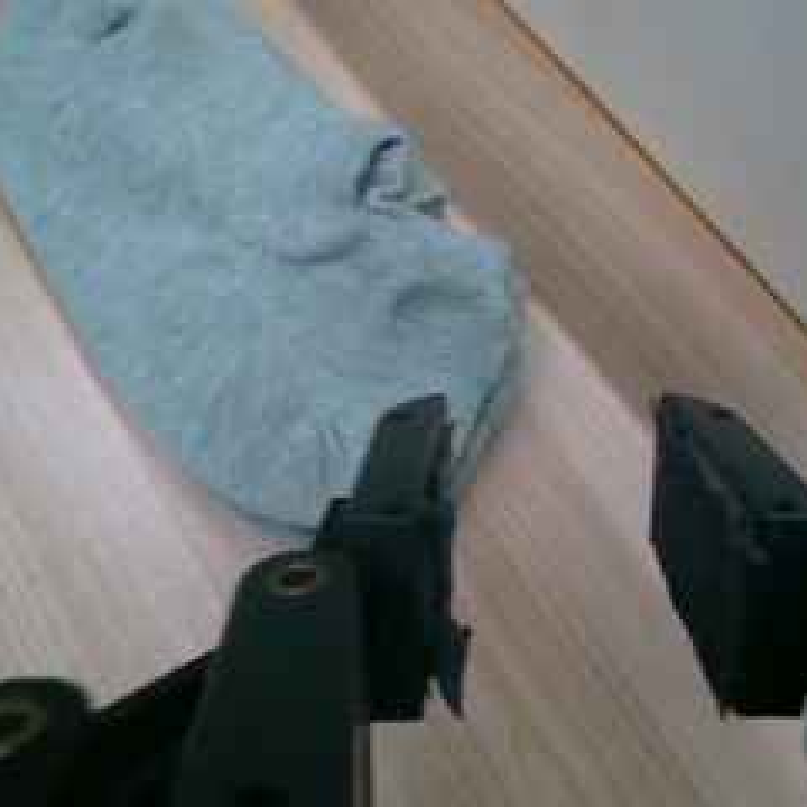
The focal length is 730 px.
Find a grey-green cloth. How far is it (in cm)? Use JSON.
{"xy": [280, 300], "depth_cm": 16.0}
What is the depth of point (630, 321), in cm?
16.7
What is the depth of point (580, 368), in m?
0.16
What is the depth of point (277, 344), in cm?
15.8
